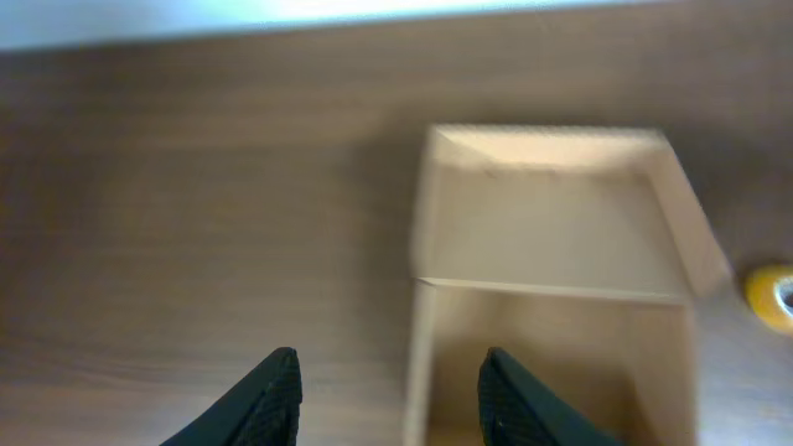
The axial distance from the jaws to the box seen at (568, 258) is 20 cm.
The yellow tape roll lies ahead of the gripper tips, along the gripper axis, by 22 cm.
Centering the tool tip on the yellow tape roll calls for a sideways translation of 32 cm to the right.
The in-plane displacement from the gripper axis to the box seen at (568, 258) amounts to 13 cm to the right and 9 cm down.
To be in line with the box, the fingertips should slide 13 cm to the right.
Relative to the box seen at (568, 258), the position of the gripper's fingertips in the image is lower.
